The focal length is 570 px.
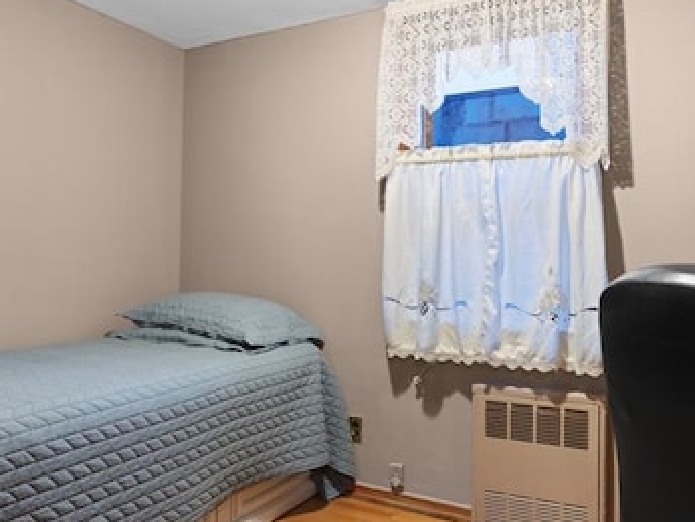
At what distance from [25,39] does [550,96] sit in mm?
2301

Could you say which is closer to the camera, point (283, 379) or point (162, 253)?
point (283, 379)

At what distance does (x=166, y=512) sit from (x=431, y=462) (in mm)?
1197

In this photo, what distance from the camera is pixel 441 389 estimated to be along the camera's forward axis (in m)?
2.59

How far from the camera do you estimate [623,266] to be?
2.20m

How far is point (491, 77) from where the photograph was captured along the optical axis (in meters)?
2.44

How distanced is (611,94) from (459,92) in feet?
2.14

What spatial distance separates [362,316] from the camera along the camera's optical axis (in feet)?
9.25

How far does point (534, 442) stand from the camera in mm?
2272

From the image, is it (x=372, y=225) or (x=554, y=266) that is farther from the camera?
(x=372, y=225)

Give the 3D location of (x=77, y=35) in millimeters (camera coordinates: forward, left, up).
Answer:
(2904, 1277, 1082)

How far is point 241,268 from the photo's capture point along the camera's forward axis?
10.5ft

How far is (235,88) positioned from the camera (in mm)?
3249

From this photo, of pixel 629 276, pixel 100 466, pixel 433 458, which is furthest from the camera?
pixel 433 458

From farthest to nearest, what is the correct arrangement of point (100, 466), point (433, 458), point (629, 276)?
point (433, 458)
point (100, 466)
point (629, 276)

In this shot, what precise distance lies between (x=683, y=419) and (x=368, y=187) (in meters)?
2.02

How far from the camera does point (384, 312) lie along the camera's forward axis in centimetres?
261

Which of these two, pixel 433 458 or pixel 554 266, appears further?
pixel 433 458

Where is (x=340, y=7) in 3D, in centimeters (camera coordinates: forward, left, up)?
(278, 2, 122)

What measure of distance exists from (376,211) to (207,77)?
4.51 feet

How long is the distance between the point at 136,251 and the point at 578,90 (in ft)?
7.78

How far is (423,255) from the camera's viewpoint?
2.52 m

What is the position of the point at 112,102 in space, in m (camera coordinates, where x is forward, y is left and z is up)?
(3.07, 1.19, 0.81)
